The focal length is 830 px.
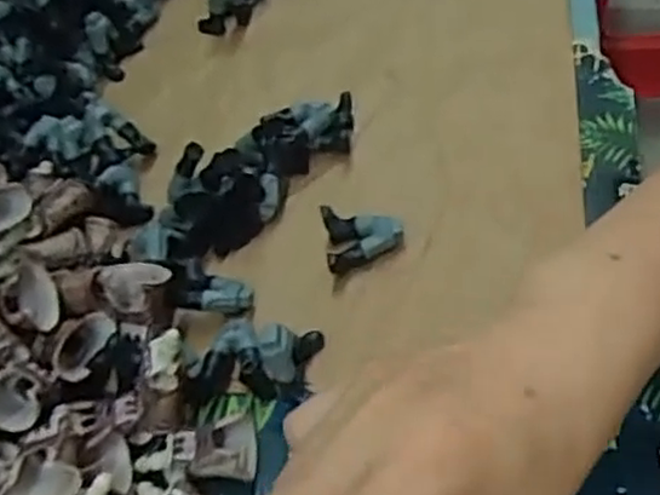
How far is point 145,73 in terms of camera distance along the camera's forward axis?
20.76 inches

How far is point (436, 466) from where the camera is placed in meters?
0.22

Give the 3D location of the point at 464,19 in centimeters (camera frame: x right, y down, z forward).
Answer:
(8.5, -14.4, 52.1)

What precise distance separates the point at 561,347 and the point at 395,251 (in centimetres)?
15.9

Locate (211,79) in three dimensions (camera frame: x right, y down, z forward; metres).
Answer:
(-0.072, -0.102, 0.505)

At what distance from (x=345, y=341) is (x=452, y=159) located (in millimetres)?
120

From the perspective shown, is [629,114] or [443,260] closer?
[443,260]

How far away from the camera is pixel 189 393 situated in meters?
0.37

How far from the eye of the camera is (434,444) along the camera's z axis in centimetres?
22.6

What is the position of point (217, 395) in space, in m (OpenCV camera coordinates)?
(-0.050, 0.065, 0.369)

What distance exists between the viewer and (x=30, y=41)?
1.725ft

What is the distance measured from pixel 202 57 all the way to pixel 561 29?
0.730 ft

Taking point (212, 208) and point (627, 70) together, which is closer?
point (212, 208)

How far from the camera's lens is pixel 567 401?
0.24 meters

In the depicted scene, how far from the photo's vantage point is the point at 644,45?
4.238 ft

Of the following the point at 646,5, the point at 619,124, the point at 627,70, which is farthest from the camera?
the point at 646,5

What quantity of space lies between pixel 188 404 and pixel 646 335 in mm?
198

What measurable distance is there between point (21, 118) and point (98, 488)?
248 millimetres

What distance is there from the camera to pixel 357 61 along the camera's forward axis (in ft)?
1.66

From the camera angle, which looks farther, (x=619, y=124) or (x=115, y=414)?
(x=619, y=124)

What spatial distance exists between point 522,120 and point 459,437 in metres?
0.26

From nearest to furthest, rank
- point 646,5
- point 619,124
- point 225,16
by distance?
point 619,124
point 225,16
point 646,5

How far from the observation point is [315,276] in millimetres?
402
